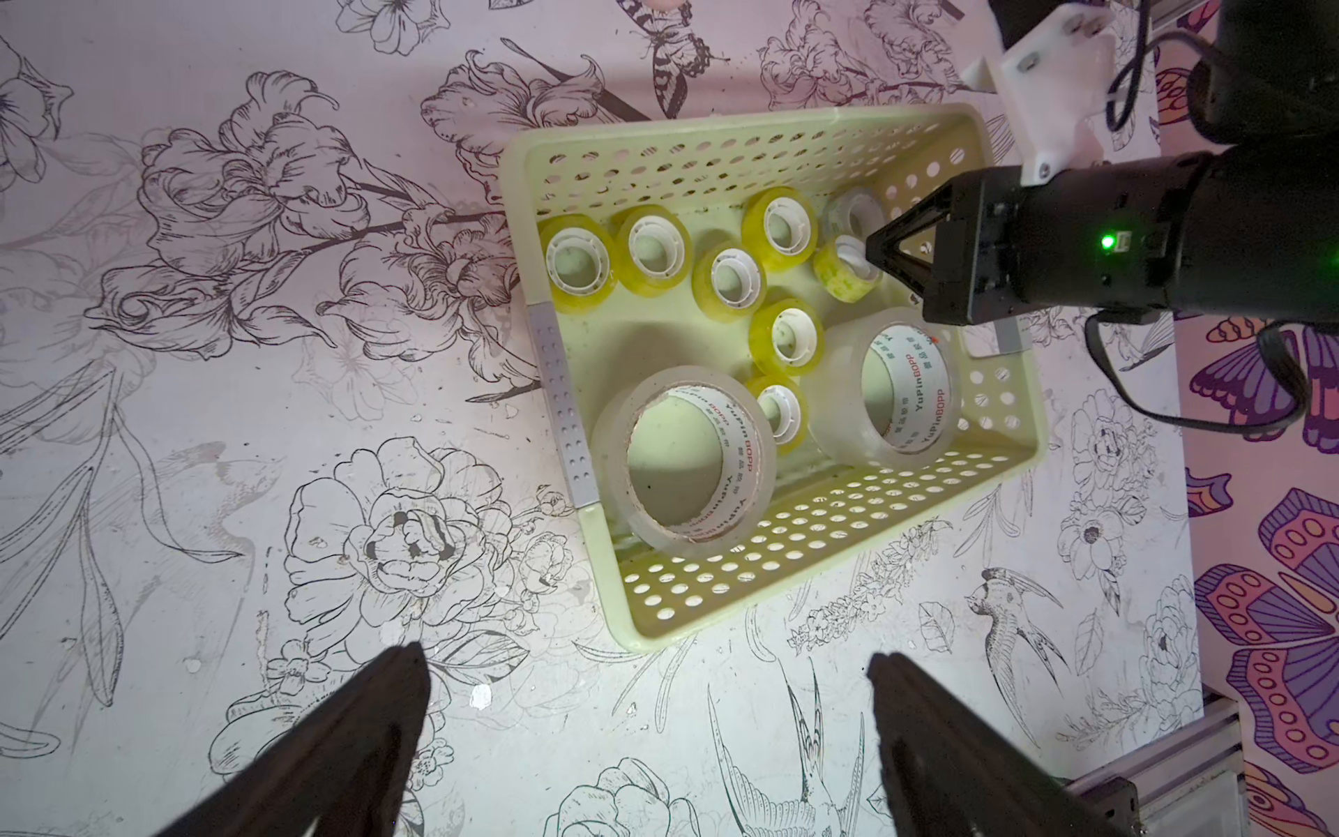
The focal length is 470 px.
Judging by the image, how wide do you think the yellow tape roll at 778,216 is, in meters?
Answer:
0.051 m
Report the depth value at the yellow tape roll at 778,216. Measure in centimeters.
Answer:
31.1 cm
